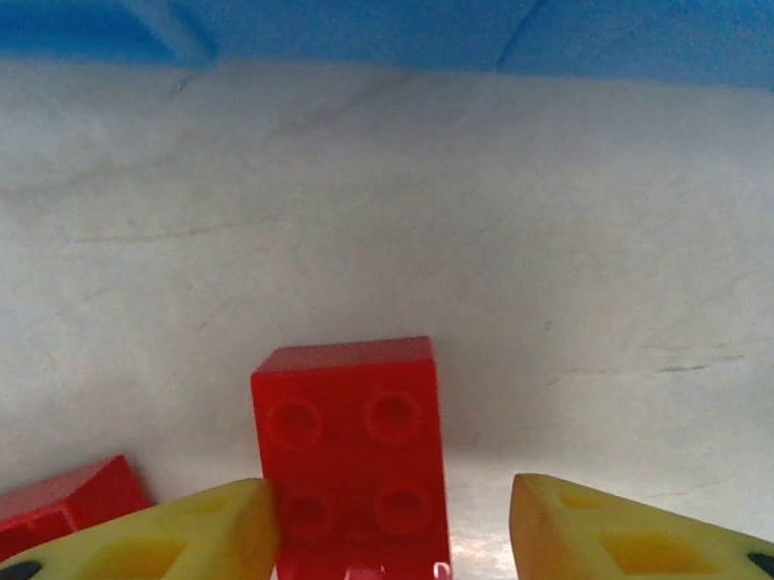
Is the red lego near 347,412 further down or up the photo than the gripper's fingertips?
up

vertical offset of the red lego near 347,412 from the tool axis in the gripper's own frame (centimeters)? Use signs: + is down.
-1.7

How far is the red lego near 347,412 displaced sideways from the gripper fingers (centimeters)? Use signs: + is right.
-0.7

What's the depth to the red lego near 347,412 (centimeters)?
8.8

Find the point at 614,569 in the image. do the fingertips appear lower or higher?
higher

